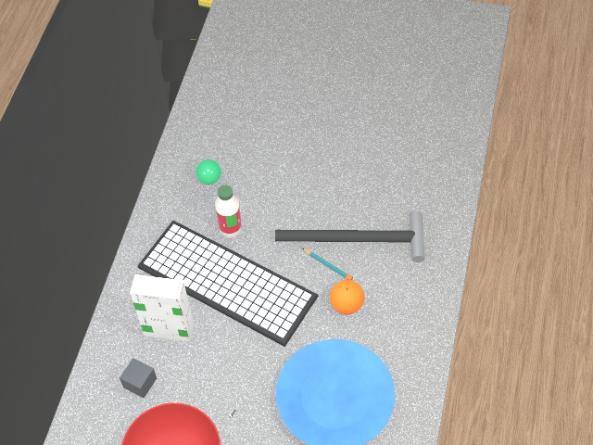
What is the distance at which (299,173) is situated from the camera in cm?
223.5

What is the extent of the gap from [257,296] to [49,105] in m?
0.664

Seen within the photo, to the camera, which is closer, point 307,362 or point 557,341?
point 307,362

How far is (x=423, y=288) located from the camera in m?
2.075

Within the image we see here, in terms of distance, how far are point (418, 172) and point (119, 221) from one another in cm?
103.9

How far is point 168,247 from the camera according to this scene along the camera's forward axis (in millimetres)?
2122

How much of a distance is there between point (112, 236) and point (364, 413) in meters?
1.196

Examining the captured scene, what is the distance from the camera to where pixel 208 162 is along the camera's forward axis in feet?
7.177

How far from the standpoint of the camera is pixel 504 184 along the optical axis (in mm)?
3233

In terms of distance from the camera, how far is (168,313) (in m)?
1.928

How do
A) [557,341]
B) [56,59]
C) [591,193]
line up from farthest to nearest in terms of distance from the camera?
[591,193] > [557,341] > [56,59]

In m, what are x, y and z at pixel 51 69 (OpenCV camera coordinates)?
(-0.543, -0.340, 2.247)

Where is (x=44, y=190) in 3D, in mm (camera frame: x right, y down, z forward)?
(-580, -74, 2337)

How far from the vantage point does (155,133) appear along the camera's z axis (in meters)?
3.099

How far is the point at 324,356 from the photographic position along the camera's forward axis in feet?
6.520

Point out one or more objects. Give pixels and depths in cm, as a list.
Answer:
- pencil [329,265]: 209.8 cm
- plate [335,393]: 195.2 cm

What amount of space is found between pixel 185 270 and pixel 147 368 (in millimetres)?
241

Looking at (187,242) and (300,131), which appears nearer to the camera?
(187,242)
